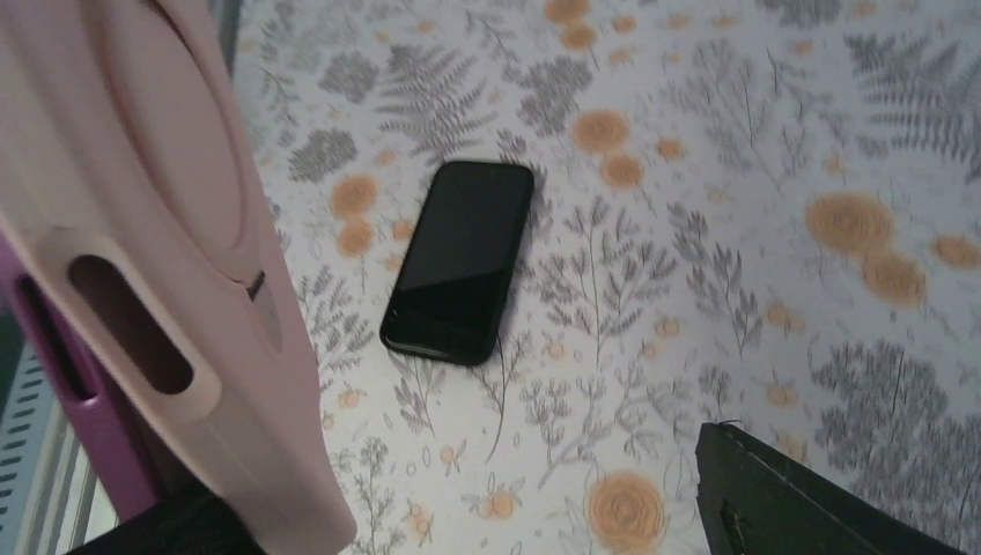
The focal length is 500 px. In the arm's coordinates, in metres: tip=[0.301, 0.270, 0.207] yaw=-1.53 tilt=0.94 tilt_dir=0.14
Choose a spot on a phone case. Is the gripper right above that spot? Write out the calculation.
Phone case: at (138, 230)
Going straight down, the gripper lands at: (556, 517)
Error right in the image ~ -0.037 m
Error up in the image ~ 0.019 m
Image right, in the arm's axes = (cos(yaw), sin(yaw)) = (cos(-1.53), sin(-1.53)) = (0.041, -0.999)
Image up, in the arm's axes = (-sin(yaw), cos(yaw)) = (0.999, 0.041)
Move = error right * image right + error up * image up = -0.037 * (0.041, -0.999) + 0.019 * (0.999, 0.041) = (0.017, 0.038) m
Goal = tip + move = (0.301, 0.270) + (0.017, 0.038) = (0.318, 0.308) m
Distance to move = sqrt(0.017**2 + 0.038**2) = 0.042 m
Lined up (within 0.02 m)? 0.042 >= 0.02, so no
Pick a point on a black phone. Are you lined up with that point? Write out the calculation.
Black phone: at (441, 323)
Going straight down, the gripper lands at: (556, 517)
Error right in the image ~ -0.066 m
Error up in the image ~ 0.112 m
Image right, in the arm's axes = (cos(yaw), sin(yaw)) = (cos(-1.53), sin(-1.53)) = (0.041, -0.999)
Image up, in the arm's axes = (-sin(yaw), cos(yaw)) = (0.999, 0.041)
Move = error right * image right + error up * image up = -0.066 * (0.041, -0.999) + 0.112 * (0.999, 0.041) = (0.109, 0.071) m
Goal = tip + move = (0.301, 0.270) + (0.109, 0.071) = (0.410, 0.341) m
Distance to move = sqrt(0.109**2 + 0.071**2) = 0.130 m
Lined up (within 0.02 m)? 0.130 >= 0.02, so no
